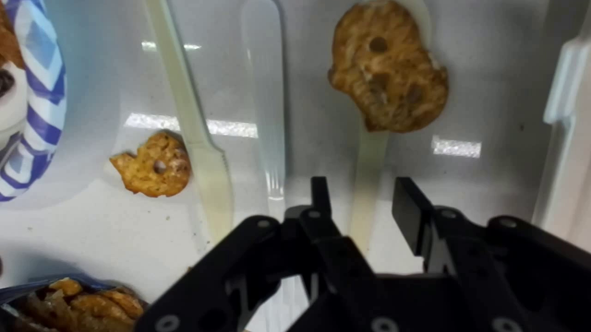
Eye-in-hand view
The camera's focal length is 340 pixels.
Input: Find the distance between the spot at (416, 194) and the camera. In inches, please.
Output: The distance from the camera to the spot at (416, 194) is 5.7 inches.
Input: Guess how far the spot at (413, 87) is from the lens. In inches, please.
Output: The camera is separated from the spot at (413, 87) by 5.7 inches.
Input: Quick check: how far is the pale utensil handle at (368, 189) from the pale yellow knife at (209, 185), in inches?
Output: The distance separating the pale utensil handle at (368, 189) and the pale yellow knife at (209, 185) is roughly 3.3 inches.
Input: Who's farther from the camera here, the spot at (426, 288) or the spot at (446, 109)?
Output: Of the spot at (426, 288) and the spot at (446, 109), the one sitting further away is the spot at (446, 109).
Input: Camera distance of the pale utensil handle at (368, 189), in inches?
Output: In camera coordinates, the pale utensil handle at (368, 189) has a depth of 6.9 inches.
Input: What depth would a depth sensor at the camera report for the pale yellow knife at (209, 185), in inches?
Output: The distance from the camera to the pale yellow knife at (209, 185) is 7.0 inches.
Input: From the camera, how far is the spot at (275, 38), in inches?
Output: Measured from the camera, the spot at (275, 38) is 5.8 inches away.
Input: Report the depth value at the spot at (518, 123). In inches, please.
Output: The range from the camera to the spot at (518, 123) is 6.3 inches.
